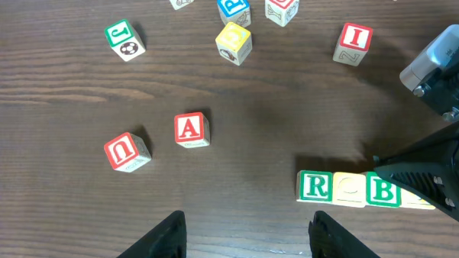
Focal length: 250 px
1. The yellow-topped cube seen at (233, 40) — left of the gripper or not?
yep
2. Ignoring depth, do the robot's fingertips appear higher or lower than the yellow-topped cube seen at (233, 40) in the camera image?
lower
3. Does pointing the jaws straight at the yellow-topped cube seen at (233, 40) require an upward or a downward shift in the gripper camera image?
up
